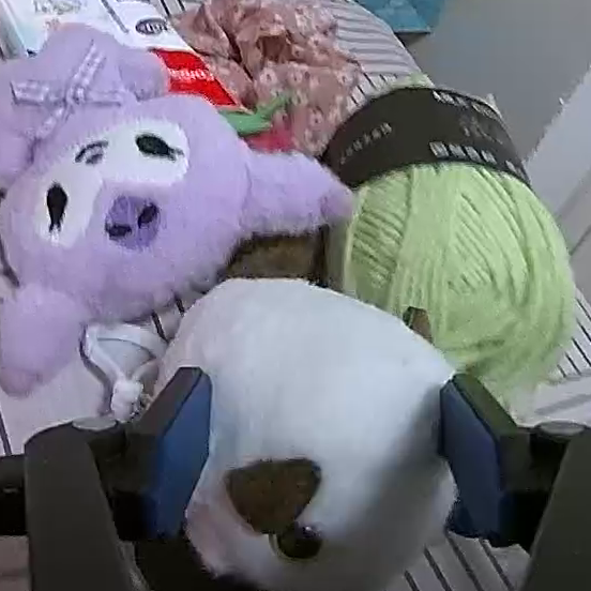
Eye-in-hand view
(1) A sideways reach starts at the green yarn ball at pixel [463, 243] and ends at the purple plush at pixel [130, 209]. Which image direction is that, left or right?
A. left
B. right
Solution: A
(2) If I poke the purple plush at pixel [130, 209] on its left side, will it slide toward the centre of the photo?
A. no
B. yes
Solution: B
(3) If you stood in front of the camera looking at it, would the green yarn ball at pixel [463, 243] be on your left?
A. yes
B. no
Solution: A
